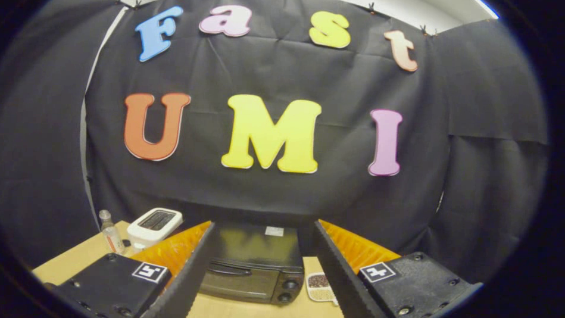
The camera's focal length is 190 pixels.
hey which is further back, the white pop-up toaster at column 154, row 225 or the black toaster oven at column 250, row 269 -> The white pop-up toaster is the more distant one.
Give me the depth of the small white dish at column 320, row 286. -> 44.0 cm or so.
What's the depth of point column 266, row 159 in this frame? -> Roughly 68.7 cm.
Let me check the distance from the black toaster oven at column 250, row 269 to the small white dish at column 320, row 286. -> Around 28.5 cm.
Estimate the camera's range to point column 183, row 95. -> About 62.8 cm.
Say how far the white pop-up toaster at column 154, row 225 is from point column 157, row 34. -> ~91.5 cm
